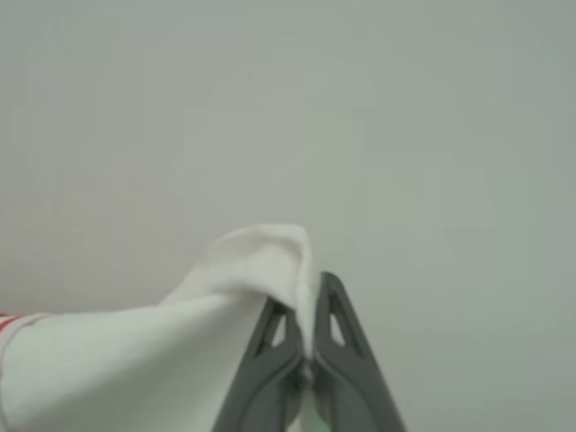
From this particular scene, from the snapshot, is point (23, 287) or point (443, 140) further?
point (23, 287)

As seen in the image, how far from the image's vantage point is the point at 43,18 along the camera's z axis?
31.0 cm

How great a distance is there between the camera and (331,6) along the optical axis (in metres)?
0.292

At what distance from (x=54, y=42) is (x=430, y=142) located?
10.00 inches

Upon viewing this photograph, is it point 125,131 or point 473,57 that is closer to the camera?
point 473,57

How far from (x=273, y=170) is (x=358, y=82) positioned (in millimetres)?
78

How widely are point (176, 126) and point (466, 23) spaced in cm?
19.4

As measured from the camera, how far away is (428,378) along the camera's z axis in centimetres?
32.4

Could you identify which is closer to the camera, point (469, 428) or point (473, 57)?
point (473, 57)

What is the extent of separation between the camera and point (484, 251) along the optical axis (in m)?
0.306

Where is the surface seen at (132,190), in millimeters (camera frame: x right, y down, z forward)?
(-108, -18, 323)

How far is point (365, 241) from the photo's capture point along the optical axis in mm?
313

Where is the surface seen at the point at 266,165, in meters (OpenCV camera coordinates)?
(-0.014, -0.033, 0.311)

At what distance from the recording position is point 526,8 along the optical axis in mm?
279

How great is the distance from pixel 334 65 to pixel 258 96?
2.03 inches

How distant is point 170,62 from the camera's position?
30.7 cm

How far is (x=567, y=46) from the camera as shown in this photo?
0.280 metres

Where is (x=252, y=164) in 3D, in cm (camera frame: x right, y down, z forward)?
(-2.4, -3.4, 31.2)

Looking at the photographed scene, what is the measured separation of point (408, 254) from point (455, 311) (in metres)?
0.054

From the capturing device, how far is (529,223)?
0.985 ft

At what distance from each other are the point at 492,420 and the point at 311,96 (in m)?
0.269
